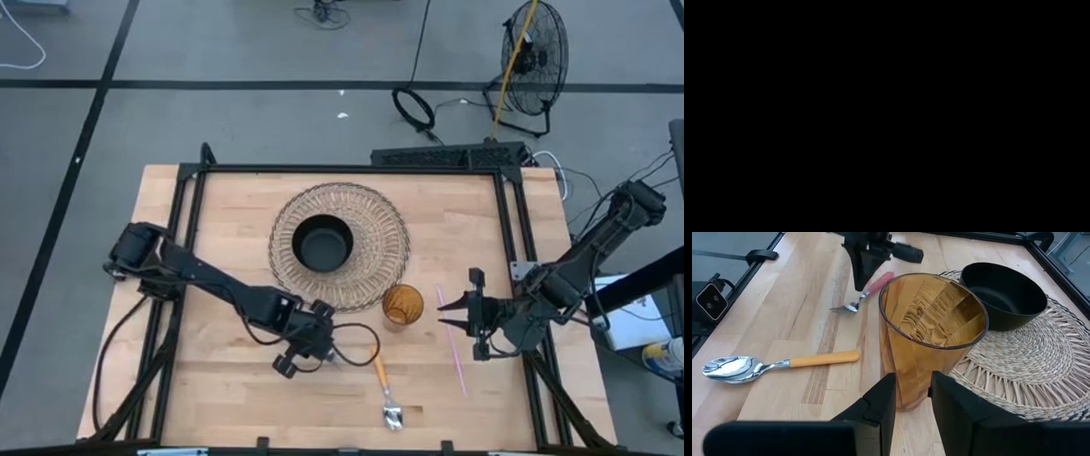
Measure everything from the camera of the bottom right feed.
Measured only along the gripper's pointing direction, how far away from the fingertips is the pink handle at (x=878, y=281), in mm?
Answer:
357
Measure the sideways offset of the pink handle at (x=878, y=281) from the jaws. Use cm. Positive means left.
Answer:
+4
